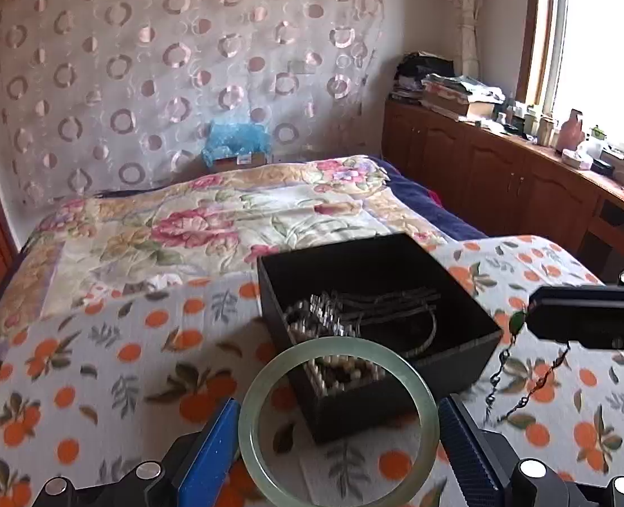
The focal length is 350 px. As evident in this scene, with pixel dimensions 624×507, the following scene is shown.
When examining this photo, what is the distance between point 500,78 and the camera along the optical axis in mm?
1655

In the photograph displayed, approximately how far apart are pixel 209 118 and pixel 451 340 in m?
1.947

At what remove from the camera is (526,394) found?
0.208 meters

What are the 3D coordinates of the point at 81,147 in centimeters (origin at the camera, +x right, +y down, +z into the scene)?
(-128.5, -65.1, 156.9)

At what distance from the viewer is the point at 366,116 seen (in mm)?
2113

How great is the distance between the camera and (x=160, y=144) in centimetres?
177.5

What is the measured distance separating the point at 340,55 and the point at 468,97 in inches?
31.95

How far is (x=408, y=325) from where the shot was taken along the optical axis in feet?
0.825

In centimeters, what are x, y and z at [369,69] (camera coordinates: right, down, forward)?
(33.2, -117.6, 194.8)

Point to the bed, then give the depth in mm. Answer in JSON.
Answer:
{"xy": [77, 374], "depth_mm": 218}

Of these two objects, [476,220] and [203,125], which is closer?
[476,220]

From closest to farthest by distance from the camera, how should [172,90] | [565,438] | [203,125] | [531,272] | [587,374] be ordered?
[565,438], [587,374], [531,272], [172,90], [203,125]

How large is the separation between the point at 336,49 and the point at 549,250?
74.16 inches

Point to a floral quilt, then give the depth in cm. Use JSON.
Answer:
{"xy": [229, 216], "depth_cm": 107.0}

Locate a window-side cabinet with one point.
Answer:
(511, 177)

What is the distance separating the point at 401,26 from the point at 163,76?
1.454m

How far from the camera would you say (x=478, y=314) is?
20.7 centimetres

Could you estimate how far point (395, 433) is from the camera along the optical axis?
189 mm

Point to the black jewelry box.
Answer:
(460, 349)

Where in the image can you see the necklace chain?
(494, 380)

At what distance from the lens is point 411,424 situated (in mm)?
194

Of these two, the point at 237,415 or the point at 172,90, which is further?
the point at 172,90

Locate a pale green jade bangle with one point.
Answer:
[257,408]
